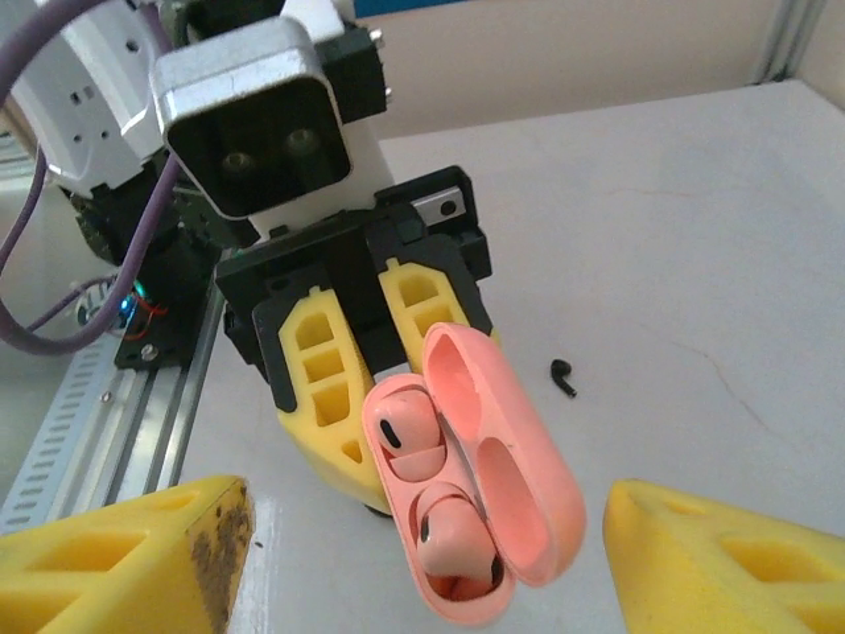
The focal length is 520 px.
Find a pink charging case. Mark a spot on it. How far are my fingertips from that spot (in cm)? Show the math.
Where the fingertips would meet: pixel (427, 503), depth ≈ 9.4 cm
Pink charging case: pixel (506, 465), depth ≈ 10.9 cm
Forward = object depth - fingertip depth = 10.9 - 9.4 = 1.5 cm
Right of the fingertips ≈ 1.7 cm
Down from the fingertips ≈ -0.2 cm
Straight-line distance = sqrt(forward^2 + right^2 + down^2) = sqrt(1.5^2 + 1.7^2 + (-0.2)^2) = 2.3 cm
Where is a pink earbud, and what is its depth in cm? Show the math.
Location: (456, 547)
Edges: (433, 506), (477, 594)
Size in the image = sqrt((477 - 433)^2 + (594 - 506)^2) = 98 px
Actual size ≈ 2.1 cm
Distance = focal length * actual size / size in the image = 520 * 2.1 / 98 = 11.1 cm
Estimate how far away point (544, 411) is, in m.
0.384
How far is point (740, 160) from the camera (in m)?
0.559
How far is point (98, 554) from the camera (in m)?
0.071
